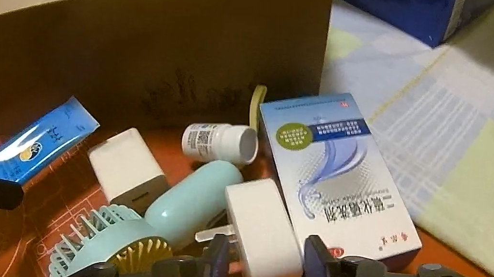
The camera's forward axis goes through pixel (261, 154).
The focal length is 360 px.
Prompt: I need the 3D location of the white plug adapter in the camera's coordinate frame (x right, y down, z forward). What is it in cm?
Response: [-0.2, 3.7, 17.0]

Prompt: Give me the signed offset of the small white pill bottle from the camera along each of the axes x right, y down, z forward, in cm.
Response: [-3.0, -0.9, 22.7]

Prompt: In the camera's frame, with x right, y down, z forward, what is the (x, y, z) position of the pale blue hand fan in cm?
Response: [-4.2, 2.6, 19.5]

